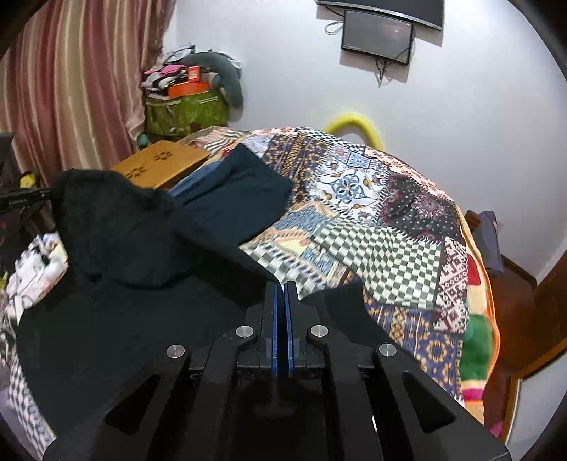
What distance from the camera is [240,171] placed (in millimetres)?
496

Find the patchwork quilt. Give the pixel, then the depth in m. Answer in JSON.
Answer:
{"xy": [390, 212], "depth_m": 0.494}

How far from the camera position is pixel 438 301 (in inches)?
12.06

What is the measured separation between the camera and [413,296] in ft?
1.091

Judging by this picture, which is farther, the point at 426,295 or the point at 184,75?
the point at 184,75

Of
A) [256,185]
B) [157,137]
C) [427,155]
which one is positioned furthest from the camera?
[157,137]

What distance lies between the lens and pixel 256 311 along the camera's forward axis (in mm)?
92

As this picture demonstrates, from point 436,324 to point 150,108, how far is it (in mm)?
1986

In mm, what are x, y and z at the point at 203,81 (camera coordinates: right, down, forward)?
(-516, -1079, 1194)

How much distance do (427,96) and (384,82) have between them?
0.266 metres

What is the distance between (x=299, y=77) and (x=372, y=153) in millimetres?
930

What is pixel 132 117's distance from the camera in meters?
1.268

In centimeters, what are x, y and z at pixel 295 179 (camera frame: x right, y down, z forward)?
(4.8, -15.2, 58.2)

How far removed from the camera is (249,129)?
1589 millimetres

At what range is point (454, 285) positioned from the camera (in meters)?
0.314

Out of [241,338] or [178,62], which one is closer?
[241,338]

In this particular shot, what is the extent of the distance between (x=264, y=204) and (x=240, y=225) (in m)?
0.082

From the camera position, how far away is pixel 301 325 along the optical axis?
0.271 feet
